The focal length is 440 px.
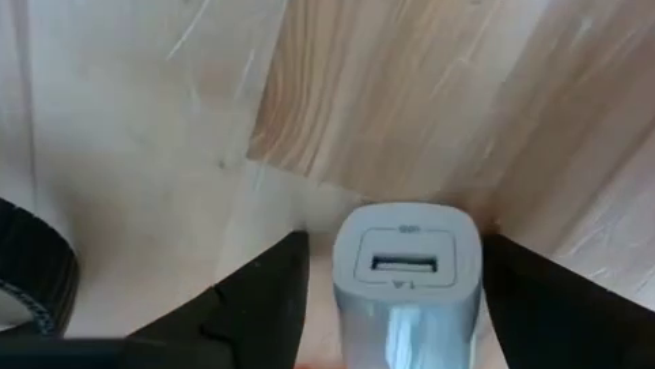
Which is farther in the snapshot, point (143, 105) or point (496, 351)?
point (496, 351)

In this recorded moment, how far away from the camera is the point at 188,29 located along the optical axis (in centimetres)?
7.7

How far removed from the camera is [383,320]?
0.267 ft

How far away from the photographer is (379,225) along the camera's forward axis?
9.0cm

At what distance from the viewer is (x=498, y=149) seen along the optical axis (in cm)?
8.7

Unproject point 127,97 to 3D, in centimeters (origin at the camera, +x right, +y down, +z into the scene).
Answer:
(-3.8, -1.6, 8.5)

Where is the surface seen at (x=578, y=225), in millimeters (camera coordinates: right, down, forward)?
(57, 9, 97)

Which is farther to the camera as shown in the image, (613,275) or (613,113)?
(613,275)

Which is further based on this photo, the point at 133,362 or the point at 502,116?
the point at 502,116

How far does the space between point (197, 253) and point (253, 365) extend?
1.76 inches

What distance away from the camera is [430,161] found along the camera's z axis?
3.52 inches

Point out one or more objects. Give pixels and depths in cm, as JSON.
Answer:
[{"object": "small white USB charger", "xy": [404, 297], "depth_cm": 7.9}]

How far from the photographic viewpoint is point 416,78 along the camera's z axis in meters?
0.08

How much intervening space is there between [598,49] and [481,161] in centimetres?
2.9

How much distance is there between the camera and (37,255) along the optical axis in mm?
100

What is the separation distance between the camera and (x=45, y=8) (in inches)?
3.00

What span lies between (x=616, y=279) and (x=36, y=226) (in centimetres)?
13.9

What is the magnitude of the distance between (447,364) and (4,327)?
120 millimetres
